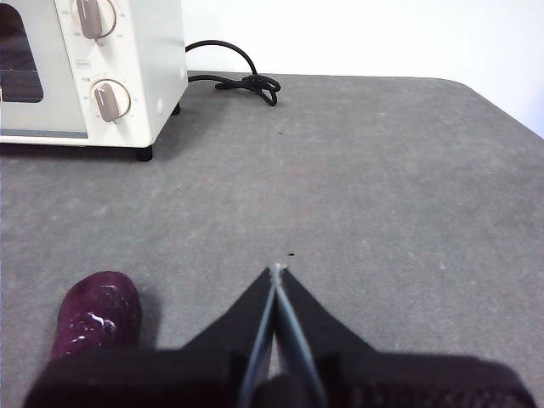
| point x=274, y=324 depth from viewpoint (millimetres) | 117 |
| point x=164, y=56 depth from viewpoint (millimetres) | 447 |
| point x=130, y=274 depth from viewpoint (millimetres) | 294 |
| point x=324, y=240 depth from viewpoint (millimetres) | 341 |
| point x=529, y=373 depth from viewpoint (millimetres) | 243 |
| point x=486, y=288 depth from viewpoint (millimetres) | 303 |
